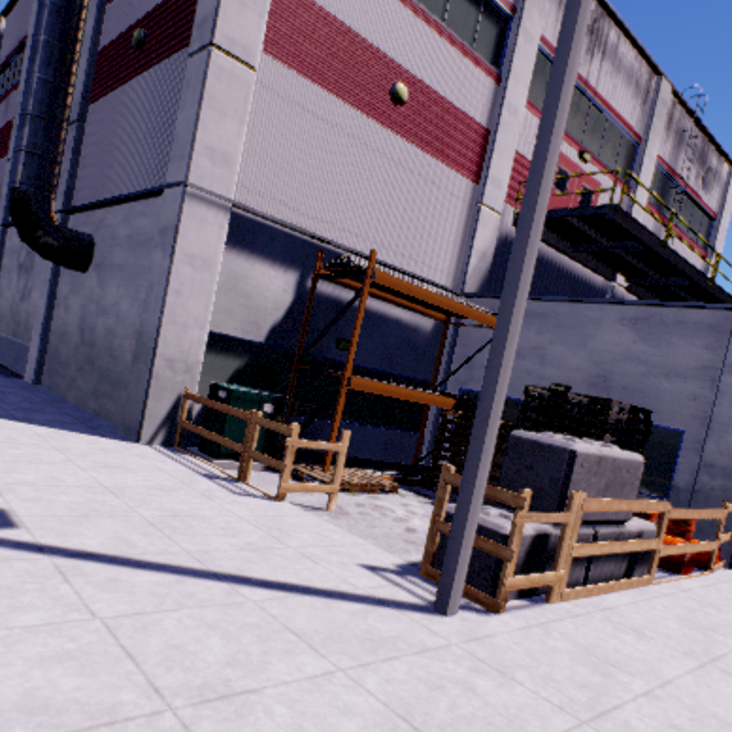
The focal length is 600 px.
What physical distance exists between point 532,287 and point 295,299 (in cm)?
890

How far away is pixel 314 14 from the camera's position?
13.2 meters

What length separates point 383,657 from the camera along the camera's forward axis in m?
4.45

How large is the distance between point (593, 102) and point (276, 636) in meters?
20.6

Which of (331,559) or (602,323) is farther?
(602,323)

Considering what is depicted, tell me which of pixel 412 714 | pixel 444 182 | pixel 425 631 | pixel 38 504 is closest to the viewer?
pixel 412 714

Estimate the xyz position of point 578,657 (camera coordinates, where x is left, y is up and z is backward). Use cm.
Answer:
(-193, -265, -515)

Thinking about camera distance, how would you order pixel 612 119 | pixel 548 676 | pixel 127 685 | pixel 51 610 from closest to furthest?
pixel 127 685
pixel 51 610
pixel 548 676
pixel 612 119

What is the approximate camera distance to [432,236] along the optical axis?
1613 cm

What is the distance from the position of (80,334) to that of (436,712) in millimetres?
14434

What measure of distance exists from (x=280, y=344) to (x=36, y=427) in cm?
495

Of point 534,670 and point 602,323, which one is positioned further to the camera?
point 602,323

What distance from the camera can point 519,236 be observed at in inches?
225

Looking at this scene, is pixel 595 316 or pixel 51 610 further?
pixel 595 316

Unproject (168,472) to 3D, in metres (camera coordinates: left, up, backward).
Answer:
(3.08, -1.72, -9.55)

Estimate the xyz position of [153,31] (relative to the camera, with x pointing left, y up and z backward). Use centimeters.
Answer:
(475, 748, -1477)

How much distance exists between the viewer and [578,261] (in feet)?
66.8

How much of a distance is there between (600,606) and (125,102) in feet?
50.1

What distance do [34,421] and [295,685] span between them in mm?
9867

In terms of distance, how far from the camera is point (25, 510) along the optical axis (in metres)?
6.38

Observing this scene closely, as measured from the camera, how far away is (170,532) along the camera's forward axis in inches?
257

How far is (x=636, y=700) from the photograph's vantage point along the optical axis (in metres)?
4.48

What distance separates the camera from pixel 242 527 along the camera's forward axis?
287 inches
